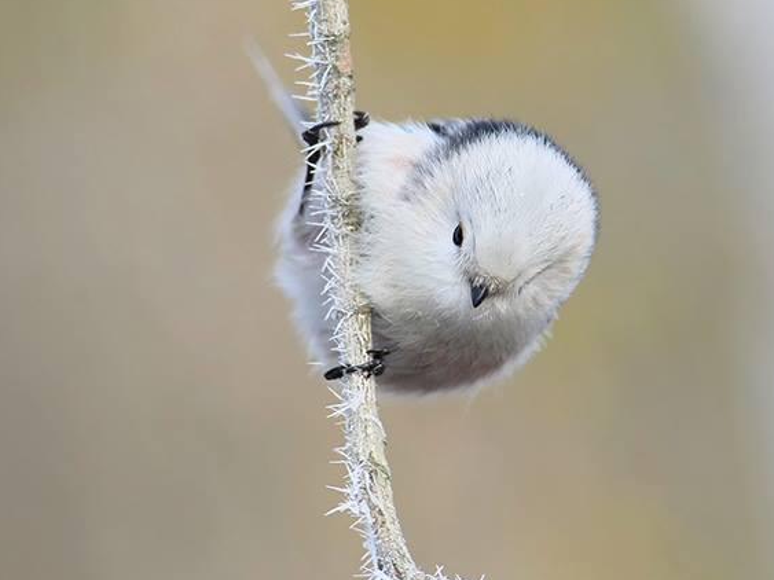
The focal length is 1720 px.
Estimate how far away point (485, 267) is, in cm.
29.9
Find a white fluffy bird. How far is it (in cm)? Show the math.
Pixel: (446, 245)
Endpoints: (282, 252), (595, 238)
Apparent size = √((595 - 282)² + (252 - 238)²) = 313 px
True size ≈ 5.6 cm
Distance = focal length · true size / apparent size = 1720 · 5.6 / 313 = 30.8 cm
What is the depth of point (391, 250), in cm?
30.0
